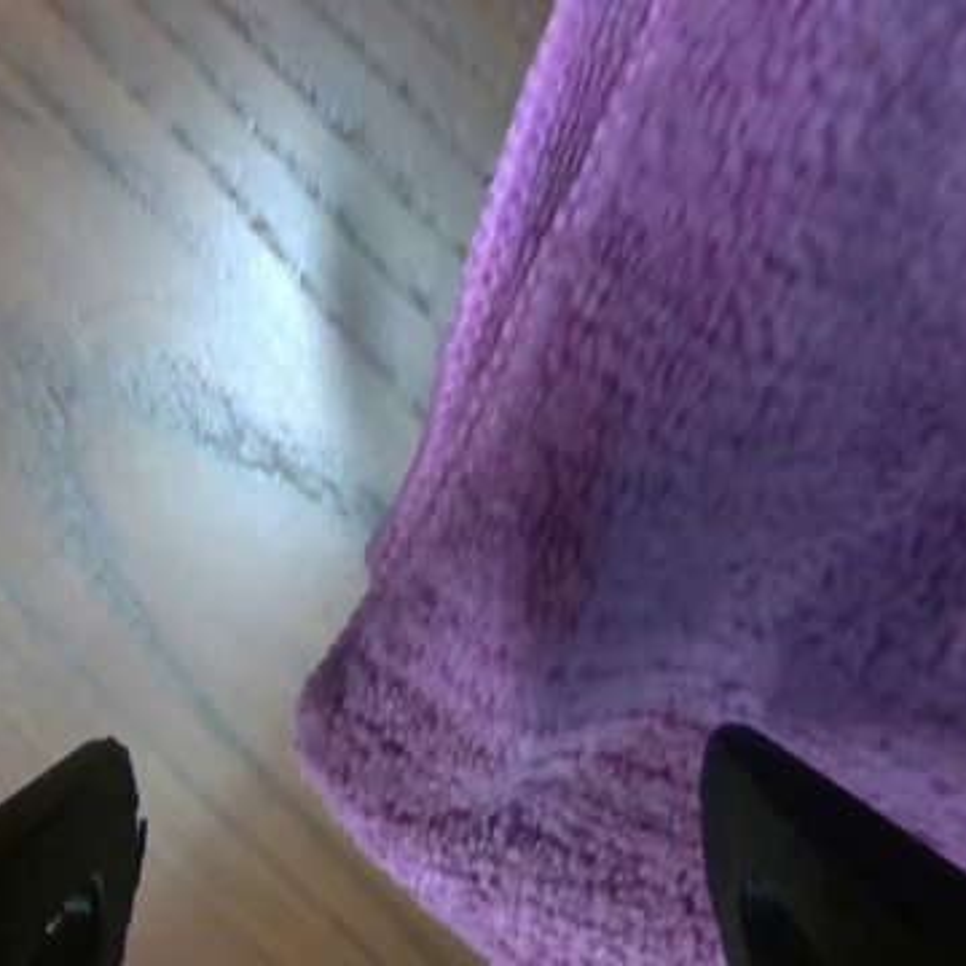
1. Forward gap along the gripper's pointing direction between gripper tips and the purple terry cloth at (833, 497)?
0.008 meters.
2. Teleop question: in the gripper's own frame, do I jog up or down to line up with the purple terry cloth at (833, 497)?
Up.
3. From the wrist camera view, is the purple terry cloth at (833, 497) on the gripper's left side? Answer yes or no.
No.
